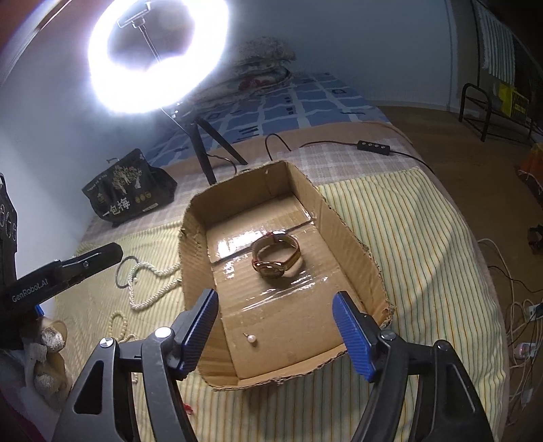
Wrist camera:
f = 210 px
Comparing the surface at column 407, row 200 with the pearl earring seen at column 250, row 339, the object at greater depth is the surface at column 407, row 200.
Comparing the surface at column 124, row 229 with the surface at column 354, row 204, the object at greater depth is the surface at column 124, row 229.
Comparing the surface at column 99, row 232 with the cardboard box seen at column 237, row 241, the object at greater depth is the surface at column 99, row 232.
